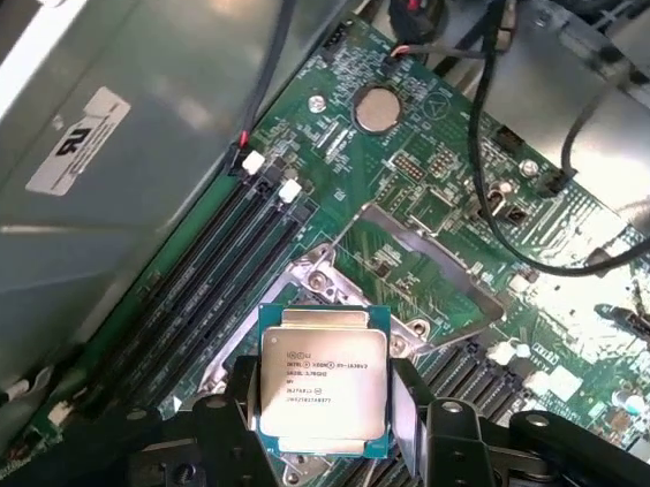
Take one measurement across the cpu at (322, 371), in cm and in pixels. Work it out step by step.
Physical size ≈ 4.6 cm
Opposite edges: (322, 306), (322, 455)
Size in pixels = 455 - 306 = 149 px
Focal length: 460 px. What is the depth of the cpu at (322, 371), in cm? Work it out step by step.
Distance from the camera = focal length × physical size / size in pixels = 460 × 4.6 / 149 = 14.2 cm
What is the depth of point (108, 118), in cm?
11.3
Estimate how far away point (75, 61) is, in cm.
8.9
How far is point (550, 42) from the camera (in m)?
0.217
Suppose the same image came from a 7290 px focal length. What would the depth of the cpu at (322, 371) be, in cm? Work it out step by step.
Distance from the camera = focal length × physical size / size in pixels = 7290 × 4.6 / 149 = 225.1 cm
